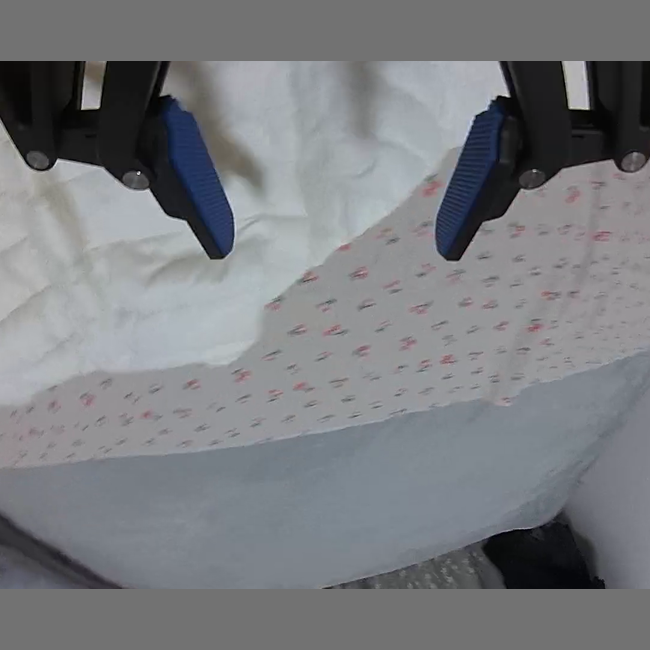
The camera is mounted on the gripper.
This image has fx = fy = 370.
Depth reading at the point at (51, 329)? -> The distance between the lens and the point at (51, 329) is 21.8 cm.
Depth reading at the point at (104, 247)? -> The range from the camera to the point at (104, 247) is 19.6 cm.
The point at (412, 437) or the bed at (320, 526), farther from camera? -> When the point at (412, 437) and the bed at (320, 526) are compared by camera distance, the farther is the bed at (320, 526).
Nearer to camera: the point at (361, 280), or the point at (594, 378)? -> The nearer to the camera, of the point at (361, 280) and the point at (594, 378), is the point at (361, 280).
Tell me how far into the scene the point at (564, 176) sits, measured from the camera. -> The camera is separated from the point at (564, 176) by 28.4 cm.
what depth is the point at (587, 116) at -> The point at (587, 116) lies at roughly 6.1 cm from the camera.
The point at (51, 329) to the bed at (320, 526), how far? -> distance from the point at (51, 329) to the bed at (320, 526) is roughly 61.4 cm
